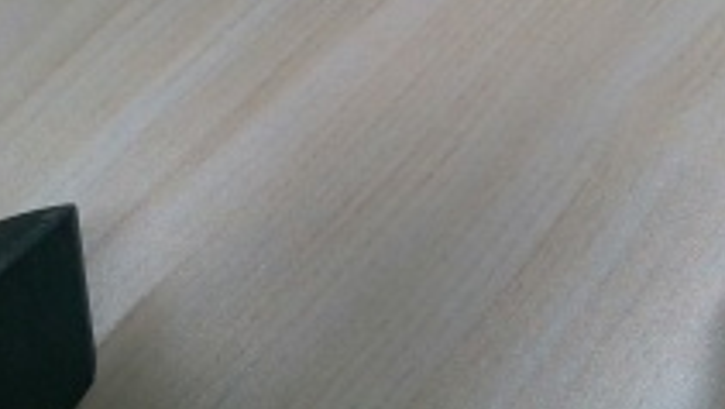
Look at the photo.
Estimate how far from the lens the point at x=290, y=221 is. 10.9 centimetres
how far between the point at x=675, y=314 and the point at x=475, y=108 4.2 centimetres
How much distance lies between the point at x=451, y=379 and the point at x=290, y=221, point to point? 3.2 centimetres
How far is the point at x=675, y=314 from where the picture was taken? 10.2 centimetres
